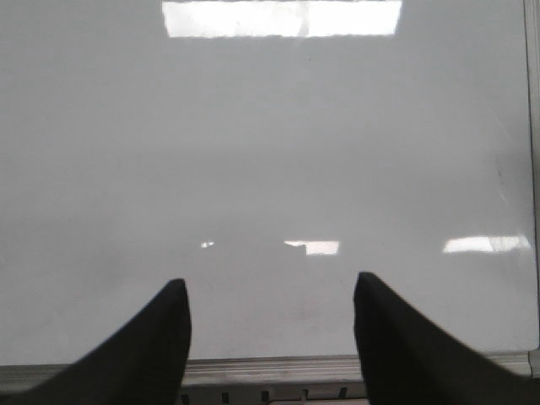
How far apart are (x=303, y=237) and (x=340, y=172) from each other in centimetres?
5.8

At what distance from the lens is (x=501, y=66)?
1.090 ft

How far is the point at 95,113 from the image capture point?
311 mm

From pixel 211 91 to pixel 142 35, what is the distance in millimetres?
66

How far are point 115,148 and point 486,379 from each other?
295 mm

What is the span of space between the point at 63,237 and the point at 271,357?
17.8cm

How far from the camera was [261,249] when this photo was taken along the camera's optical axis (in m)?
0.315

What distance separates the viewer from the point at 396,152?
32.5 cm

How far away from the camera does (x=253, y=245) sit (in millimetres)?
315

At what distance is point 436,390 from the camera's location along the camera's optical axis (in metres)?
0.066

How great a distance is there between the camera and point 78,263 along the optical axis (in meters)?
0.306

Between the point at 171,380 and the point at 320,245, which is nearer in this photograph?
the point at 171,380

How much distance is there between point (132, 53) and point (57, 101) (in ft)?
0.216

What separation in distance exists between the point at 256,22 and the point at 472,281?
261 millimetres

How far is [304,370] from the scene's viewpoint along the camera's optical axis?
1.021 feet

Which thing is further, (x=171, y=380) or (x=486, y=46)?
(x=486, y=46)

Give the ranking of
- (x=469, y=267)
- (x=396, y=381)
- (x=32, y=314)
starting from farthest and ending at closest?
(x=469, y=267) → (x=32, y=314) → (x=396, y=381)

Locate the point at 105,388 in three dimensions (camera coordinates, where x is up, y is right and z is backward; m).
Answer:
(-0.031, -0.026, -0.066)

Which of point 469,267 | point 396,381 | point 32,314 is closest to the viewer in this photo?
point 396,381

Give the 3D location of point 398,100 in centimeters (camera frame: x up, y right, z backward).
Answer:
(7.3, 9.9, -32.7)

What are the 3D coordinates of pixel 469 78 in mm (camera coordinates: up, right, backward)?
(91, 155, -330)

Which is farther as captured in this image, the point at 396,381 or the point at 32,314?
the point at 32,314

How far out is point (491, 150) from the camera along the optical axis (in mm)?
329
